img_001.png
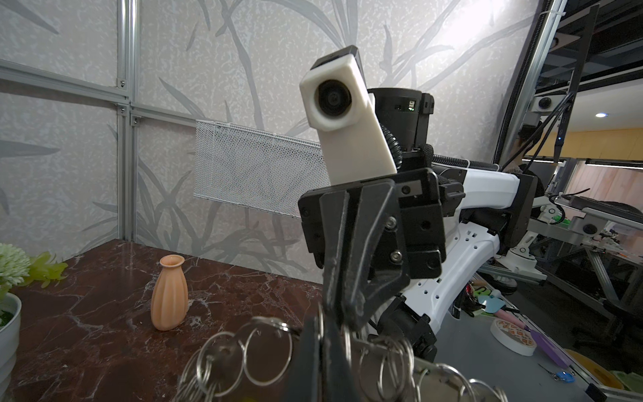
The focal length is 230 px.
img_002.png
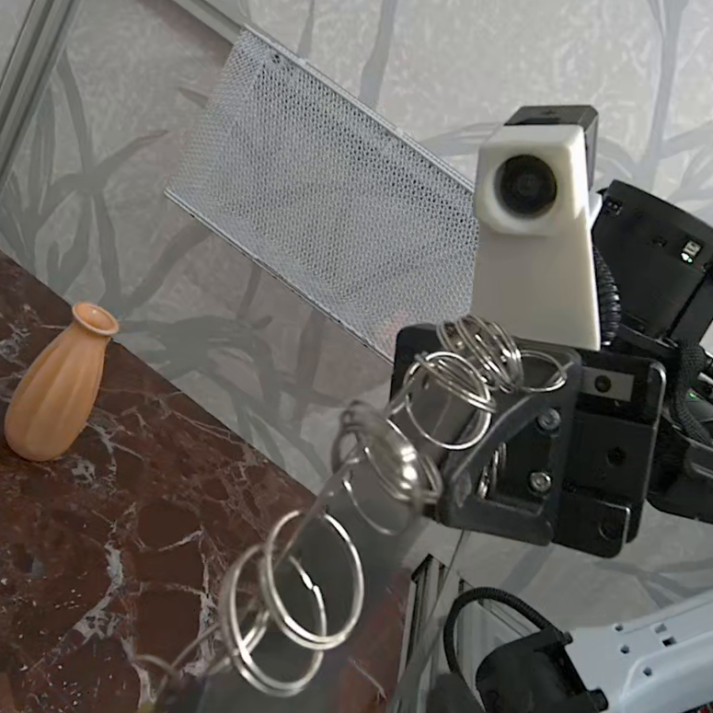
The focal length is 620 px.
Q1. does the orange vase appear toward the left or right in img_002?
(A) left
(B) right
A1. (A)

